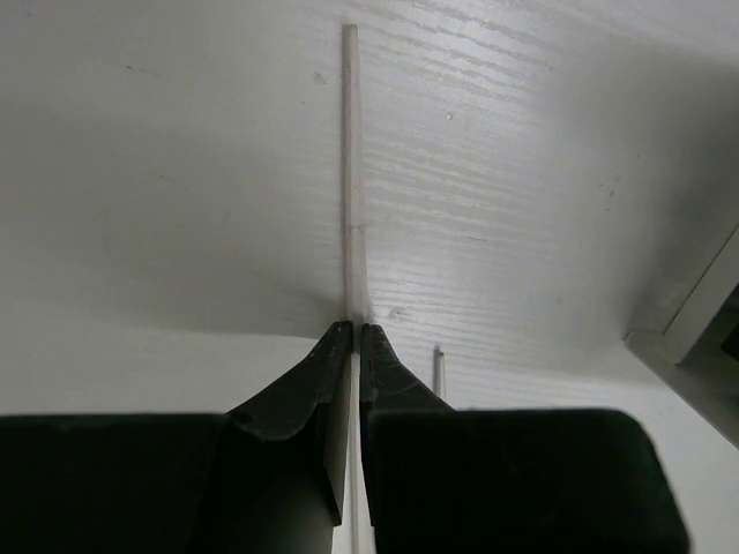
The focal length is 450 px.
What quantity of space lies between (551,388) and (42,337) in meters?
0.183

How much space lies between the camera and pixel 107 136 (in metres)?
0.108

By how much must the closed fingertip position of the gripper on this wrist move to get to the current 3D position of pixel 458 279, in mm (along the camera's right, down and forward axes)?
(35, -17, 2)

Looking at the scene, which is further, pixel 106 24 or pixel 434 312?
pixel 434 312

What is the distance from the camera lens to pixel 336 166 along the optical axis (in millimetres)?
124

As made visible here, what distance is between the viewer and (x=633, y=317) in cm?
17.9

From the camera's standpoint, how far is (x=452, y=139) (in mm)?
127

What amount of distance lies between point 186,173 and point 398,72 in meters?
0.060

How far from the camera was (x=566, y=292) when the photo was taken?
0.164 metres

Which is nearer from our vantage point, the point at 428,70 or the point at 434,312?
the point at 428,70

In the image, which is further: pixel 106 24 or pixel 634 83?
pixel 634 83

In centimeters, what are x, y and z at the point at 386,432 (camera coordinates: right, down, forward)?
(0.1, 1.1, 3.3)

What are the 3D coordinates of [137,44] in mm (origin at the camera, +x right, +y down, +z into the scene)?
(-53, -54, 100)

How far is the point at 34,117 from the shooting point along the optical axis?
103 millimetres

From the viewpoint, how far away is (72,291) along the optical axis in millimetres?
124

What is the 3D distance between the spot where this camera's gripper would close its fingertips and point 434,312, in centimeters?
2.8

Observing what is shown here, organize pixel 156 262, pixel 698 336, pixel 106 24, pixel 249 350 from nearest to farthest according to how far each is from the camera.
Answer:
pixel 106 24 → pixel 156 262 → pixel 249 350 → pixel 698 336

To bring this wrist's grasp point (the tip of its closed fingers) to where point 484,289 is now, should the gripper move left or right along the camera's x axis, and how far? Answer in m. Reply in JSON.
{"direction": "right", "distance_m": 0.044}

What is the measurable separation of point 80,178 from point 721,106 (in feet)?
0.612

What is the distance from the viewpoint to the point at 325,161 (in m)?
0.122

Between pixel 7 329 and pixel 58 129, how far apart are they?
0.198 feet

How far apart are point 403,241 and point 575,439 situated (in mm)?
110

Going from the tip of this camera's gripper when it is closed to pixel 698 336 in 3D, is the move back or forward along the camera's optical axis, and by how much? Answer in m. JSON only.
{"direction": "forward", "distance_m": 0.022}

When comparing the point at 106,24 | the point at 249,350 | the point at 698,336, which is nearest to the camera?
the point at 106,24

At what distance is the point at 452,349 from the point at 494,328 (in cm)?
1.7

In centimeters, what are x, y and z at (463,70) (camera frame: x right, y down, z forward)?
(2.4, -5.6, 11.8)

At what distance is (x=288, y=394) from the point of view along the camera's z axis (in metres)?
0.087
